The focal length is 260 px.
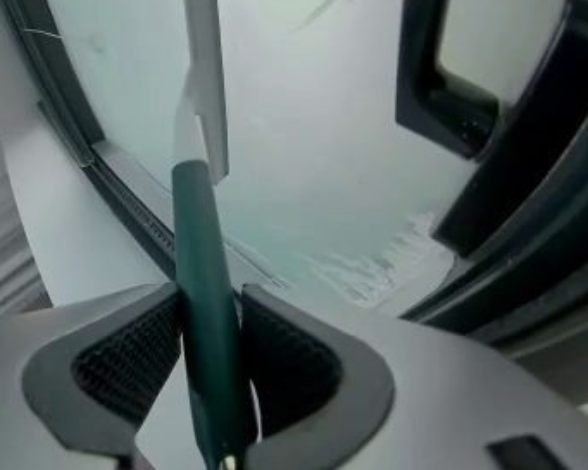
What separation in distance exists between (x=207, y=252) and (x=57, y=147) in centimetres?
103.8

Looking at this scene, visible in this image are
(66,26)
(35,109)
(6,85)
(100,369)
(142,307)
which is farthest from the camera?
(35,109)

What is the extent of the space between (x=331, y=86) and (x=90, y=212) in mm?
702

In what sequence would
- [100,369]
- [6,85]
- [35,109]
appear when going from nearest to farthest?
1. [100,369]
2. [6,85]
3. [35,109]

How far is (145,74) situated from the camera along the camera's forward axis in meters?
0.247

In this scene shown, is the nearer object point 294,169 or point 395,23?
point 395,23

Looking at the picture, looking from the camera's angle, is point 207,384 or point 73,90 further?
point 73,90

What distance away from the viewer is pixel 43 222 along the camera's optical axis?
51.2 cm

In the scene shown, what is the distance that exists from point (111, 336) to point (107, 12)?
371 mm

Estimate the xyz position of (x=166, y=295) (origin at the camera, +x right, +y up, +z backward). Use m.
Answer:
(-0.047, -0.025, -0.093)

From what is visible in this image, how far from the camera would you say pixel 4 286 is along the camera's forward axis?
1.041 metres

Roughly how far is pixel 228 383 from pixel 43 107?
1.455 meters

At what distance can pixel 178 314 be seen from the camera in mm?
100

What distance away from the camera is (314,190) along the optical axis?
0.215m

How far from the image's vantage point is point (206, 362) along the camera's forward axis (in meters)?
0.094

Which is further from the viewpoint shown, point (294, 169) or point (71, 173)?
point (71, 173)

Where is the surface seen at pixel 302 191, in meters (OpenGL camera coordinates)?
(0.008, 0.036, -0.226)

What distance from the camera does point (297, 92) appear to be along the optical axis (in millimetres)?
153

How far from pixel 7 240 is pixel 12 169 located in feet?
3.899

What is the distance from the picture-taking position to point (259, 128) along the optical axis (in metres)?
0.199

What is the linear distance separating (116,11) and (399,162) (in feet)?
1.116

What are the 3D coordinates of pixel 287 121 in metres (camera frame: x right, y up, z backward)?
(-0.002, 0.080, -0.177)

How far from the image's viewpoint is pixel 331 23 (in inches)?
4.25
